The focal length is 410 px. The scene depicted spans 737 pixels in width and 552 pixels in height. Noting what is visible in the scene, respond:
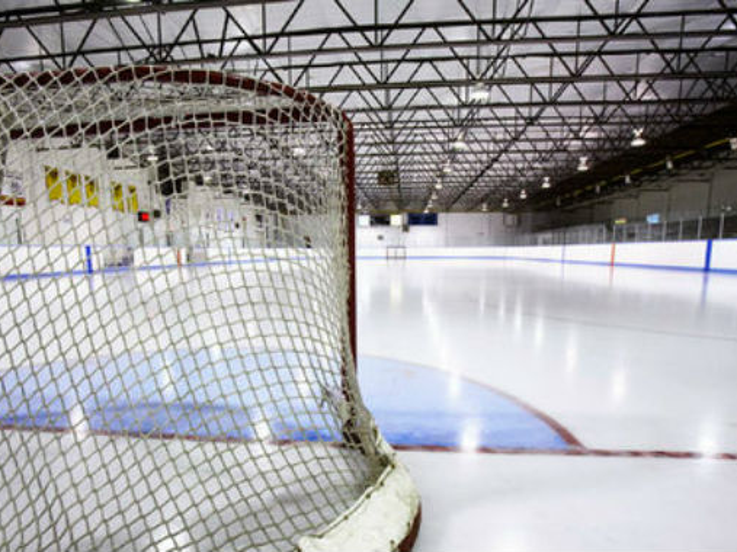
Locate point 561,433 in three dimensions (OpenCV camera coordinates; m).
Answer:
(0.98, 0.80, 2.04)

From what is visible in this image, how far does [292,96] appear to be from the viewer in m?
1.64

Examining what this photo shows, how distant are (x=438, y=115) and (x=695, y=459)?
1546cm

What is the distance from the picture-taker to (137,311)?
19.2 ft

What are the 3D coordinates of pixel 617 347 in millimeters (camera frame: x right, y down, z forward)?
(2271, 656, 3646)

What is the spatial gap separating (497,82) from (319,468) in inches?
385

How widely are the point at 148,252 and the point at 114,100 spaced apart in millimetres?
758

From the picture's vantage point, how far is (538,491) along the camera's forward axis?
1.56 m

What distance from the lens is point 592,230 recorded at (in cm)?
2137

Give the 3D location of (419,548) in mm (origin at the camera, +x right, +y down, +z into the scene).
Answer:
(164, 868, 1302)

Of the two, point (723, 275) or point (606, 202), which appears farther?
point (606, 202)

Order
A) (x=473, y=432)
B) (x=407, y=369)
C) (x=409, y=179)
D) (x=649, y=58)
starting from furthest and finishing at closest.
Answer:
1. (x=409, y=179)
2. (x=649, y=58)
3. (x=407, y=369)
4. (x=473, y=432)

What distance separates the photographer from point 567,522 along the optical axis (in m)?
1.40

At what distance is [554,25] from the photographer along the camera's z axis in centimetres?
848

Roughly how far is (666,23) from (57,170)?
11.7 metres

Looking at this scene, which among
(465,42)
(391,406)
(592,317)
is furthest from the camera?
(465,42)

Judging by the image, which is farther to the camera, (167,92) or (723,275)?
(723,275)

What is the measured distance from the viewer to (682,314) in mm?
5271

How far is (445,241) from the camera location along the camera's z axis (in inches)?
1377

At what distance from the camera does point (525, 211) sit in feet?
120

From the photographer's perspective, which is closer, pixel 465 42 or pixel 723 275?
pixel 465 42

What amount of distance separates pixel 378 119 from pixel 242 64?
18.5 ft

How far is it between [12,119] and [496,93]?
45.8 ft
